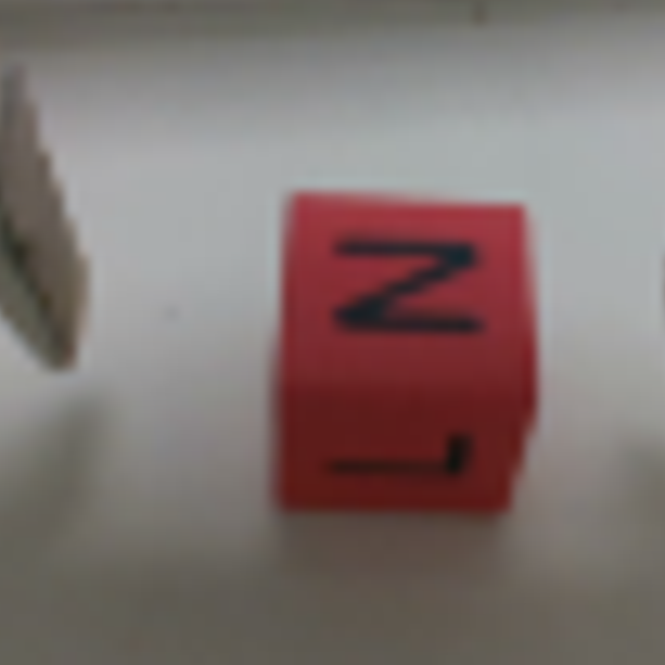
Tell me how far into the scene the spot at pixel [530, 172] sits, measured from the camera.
0.245 m
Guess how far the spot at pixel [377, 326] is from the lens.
0.184 m
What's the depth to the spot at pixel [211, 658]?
0.193 m
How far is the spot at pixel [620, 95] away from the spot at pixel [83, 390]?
0.117 m
